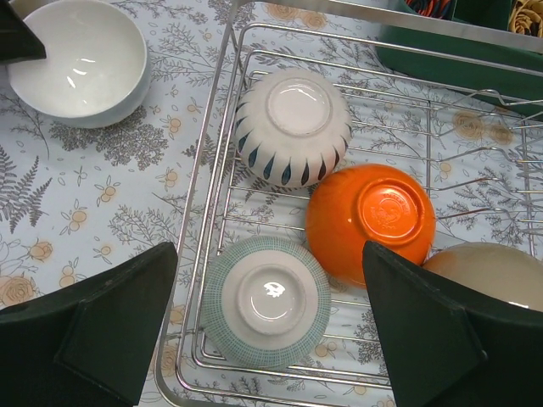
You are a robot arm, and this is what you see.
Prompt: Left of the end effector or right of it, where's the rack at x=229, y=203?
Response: left

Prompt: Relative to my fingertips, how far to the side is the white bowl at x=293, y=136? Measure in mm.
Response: 18 to the right

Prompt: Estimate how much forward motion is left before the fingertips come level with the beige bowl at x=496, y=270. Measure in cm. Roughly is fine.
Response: 3

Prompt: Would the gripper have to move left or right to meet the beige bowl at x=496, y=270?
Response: right

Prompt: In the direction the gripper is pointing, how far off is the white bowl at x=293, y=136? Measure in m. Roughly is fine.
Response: 0.14

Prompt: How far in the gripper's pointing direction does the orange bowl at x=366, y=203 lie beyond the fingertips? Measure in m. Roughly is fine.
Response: 0.09

